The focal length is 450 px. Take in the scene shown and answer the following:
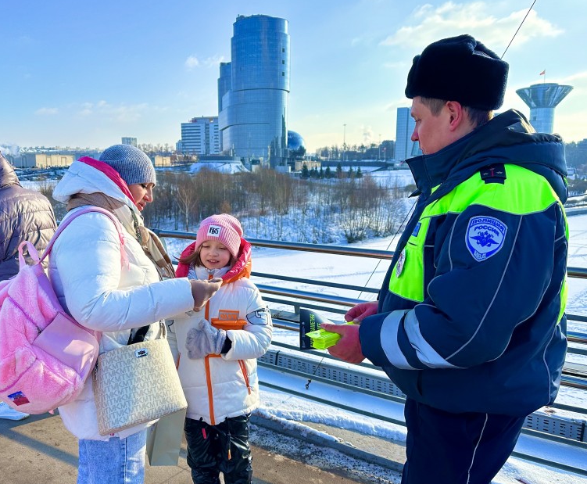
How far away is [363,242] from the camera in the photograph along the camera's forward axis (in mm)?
33144

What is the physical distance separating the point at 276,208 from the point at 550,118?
123 feet

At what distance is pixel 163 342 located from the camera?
5.88 ft

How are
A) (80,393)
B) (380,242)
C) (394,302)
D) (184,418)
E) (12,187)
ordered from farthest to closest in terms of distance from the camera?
(380,242), (12,187), (184,418), (80,393), (394,302)

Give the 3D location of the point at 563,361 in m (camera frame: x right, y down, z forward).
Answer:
(0.86, 0.38, 1.41)

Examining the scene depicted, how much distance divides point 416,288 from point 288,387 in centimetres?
261

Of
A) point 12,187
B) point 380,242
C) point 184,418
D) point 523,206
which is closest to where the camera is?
point 523,206

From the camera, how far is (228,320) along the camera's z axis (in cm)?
223

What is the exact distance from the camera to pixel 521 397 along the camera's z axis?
1275 millimetres

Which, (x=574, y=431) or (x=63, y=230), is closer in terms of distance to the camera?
(x=63, y=230)

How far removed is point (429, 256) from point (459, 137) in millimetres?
404

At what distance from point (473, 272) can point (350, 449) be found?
2.06m

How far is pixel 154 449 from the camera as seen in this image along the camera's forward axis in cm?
220

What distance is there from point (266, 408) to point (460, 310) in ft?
7.78

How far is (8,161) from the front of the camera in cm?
340

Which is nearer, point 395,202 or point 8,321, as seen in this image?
point 8,321

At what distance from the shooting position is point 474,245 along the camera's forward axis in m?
1.16

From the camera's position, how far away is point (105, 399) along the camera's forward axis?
162cm

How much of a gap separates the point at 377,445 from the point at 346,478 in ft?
1.17

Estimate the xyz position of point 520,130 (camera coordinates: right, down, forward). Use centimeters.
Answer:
(67, -33, 130)

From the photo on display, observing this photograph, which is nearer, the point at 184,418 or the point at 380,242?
the point at 184,418

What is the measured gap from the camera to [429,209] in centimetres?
135

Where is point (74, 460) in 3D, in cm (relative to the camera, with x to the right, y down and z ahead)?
(-138, 138, 284)
